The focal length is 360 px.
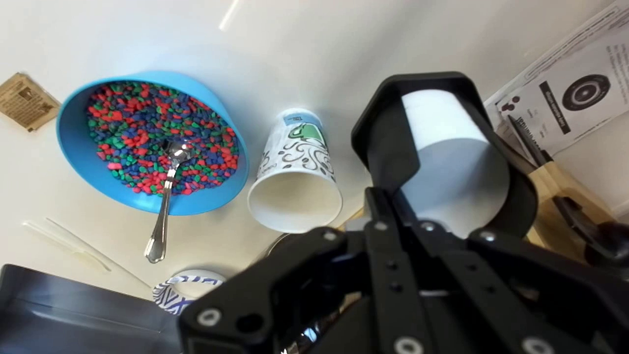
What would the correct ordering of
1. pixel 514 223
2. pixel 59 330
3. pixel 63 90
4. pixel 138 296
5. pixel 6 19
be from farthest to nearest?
pixel 59 330, pixel 138 296, pixel 63 90, pixel 6 19, pixel 514 223

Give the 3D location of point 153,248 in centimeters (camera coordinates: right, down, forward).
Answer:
(-19.2, 8.2, 42.0)

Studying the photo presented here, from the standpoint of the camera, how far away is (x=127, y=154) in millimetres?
388

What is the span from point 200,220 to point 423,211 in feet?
1.405

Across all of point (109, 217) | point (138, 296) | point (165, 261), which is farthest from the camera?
point (138, 296)

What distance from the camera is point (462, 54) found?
36.2cm

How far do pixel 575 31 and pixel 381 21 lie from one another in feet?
0.627

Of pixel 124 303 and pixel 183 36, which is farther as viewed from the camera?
pixel 124 303

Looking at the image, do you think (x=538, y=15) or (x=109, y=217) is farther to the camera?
(x=109, y=217)

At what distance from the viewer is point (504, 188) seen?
0.169m

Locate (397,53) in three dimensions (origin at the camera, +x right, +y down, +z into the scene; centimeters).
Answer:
(7.9, -12.4, 35.8)

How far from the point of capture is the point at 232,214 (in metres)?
0.529

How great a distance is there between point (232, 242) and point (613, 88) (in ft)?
1.741

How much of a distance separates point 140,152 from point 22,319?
104.6cm

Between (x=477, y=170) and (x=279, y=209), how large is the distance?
0.786ft

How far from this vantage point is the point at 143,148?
0.387 m

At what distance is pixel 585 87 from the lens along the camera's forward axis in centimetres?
38.9

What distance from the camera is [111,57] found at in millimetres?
354

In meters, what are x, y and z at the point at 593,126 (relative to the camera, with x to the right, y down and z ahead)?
(0.325, -0.062, 0.424)

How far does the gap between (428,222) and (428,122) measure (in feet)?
0.182

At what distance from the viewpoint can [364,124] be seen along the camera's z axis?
21.2 centimetres

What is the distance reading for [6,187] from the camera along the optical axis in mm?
481

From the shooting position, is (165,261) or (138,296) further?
(138,296)
